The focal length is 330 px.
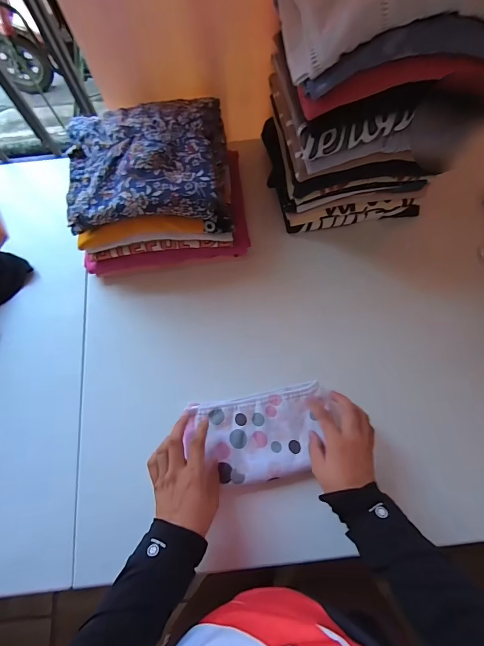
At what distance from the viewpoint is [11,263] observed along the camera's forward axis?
57.6cm

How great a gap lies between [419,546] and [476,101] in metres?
0.513

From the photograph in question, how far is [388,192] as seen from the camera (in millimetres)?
563

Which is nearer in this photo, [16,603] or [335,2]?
[335,2]

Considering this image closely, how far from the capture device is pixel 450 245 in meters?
0.620

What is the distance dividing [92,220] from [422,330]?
0.624 metres

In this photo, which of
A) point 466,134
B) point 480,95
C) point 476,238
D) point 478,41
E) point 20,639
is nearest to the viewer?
point 478,41

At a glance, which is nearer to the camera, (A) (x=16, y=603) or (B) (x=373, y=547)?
(B) (x=373, y=547)

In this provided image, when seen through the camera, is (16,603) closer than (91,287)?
No

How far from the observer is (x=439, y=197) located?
64.4 cm

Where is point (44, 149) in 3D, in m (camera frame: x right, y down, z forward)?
(-0.443, -0.388, 0.744)

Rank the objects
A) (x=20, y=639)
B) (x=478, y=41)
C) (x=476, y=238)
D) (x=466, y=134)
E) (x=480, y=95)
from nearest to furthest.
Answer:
1. (x=478, y=41)
2. (x=480, y=95)
3. (x=466, y=134)
4. (x=476, y=238)
5. (x=20, y=639)

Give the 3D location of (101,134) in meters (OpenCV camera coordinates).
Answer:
(-0.224, -0.301, 0.530)

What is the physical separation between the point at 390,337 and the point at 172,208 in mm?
491

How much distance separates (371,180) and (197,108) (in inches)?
11.91

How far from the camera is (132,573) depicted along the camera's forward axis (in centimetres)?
35.5

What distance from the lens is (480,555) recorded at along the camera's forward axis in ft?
3.552

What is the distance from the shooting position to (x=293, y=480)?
466mm

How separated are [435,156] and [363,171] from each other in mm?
98

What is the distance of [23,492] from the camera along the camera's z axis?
2.087ft

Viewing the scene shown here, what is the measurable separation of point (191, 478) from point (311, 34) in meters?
0.512

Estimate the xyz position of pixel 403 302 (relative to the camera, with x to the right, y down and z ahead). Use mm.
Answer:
(318, -40, 654)

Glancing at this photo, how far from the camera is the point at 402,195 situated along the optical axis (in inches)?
22.64
